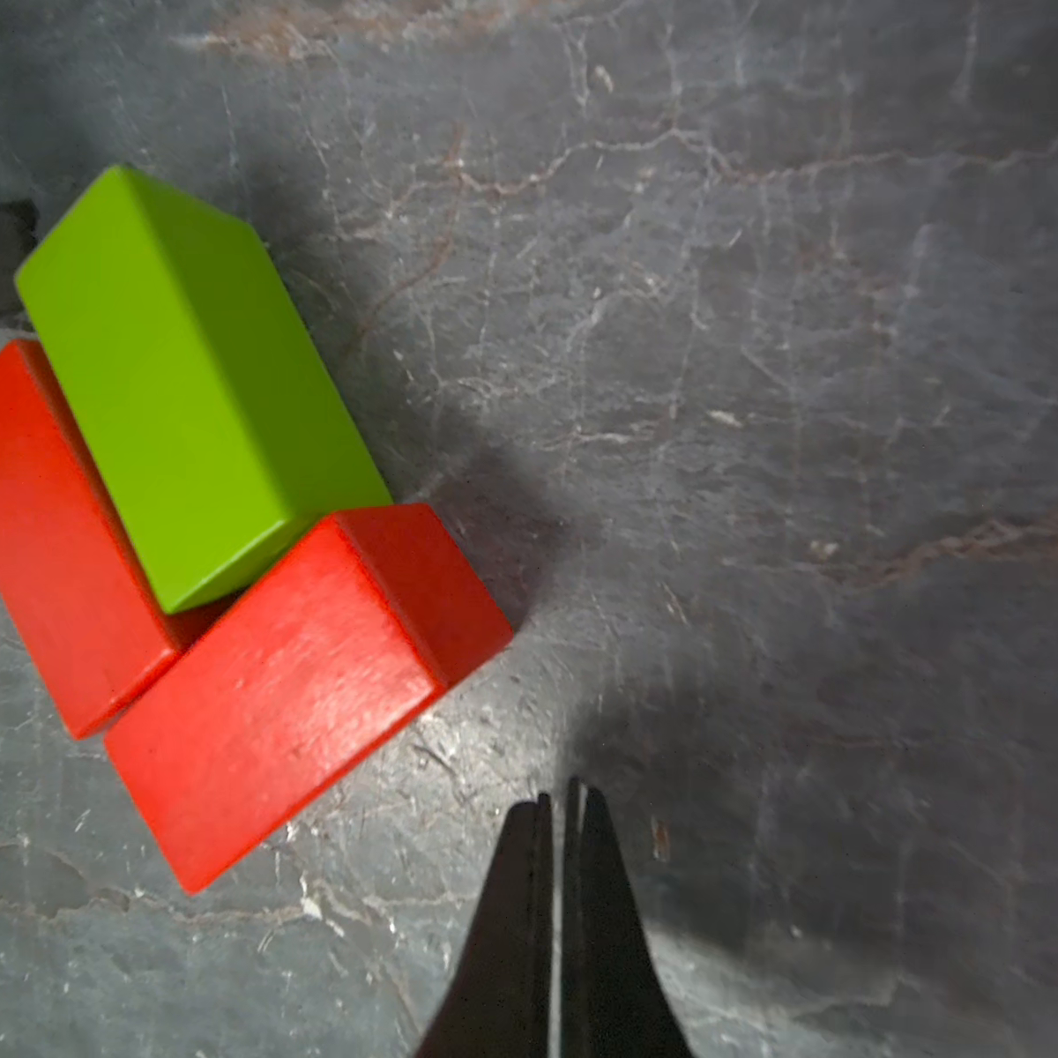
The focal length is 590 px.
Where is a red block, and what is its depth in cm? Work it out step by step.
Location: (368, 622)
Edge pixels: (234, 606), (358, 762)
Apparent size = sqrt((358 - 234)^2 + (762 - 606)^2) = 199 px
Actual size: about 2.9 cm
Distance = focal length * actual size / apparent size = 590 * 2.9 / 199 = 8.6 cm
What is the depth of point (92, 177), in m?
0.133
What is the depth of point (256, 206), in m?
0.121
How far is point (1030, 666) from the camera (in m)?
0.087
